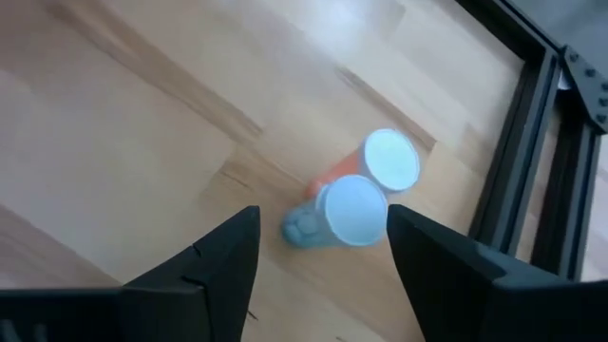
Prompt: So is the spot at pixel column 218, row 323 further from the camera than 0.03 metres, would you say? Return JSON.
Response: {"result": true}

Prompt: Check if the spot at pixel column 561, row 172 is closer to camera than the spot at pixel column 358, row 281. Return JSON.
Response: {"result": false}

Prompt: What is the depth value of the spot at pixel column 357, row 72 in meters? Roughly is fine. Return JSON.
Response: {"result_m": 0.21}

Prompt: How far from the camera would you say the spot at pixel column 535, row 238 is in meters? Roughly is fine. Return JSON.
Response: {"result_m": 0.21}

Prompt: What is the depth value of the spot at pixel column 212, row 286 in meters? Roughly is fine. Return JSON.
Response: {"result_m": 0.06}

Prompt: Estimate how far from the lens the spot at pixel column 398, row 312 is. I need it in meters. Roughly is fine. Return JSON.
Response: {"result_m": 0.17}

